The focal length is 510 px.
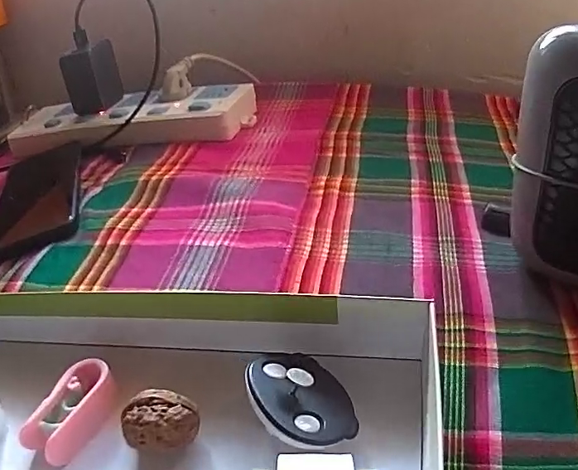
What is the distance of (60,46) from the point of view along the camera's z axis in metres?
0.567

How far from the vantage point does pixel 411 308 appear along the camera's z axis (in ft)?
0.630

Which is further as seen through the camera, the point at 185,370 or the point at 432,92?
the point at 432,92

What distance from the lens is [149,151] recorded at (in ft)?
1.372

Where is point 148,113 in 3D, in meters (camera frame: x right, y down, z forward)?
(-0.122, -0.111, 0.434)

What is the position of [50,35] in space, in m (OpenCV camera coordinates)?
(-0.293, -0.267, 0.561)

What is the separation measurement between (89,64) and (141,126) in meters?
0.087

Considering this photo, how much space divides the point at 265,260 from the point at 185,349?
7.3 cm

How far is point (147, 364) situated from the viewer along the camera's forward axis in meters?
0.222

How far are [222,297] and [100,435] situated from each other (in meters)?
0.078

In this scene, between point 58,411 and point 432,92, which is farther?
point 432,92

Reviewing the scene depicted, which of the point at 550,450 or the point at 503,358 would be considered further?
the point at 503,358

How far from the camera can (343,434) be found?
0.166 metres

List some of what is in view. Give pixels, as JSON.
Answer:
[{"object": "white tray", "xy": [428, 385]}]

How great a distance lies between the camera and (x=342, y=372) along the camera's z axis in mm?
206

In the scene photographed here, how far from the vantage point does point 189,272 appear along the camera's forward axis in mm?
277

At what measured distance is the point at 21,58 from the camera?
580mm

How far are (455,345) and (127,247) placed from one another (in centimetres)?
19.9
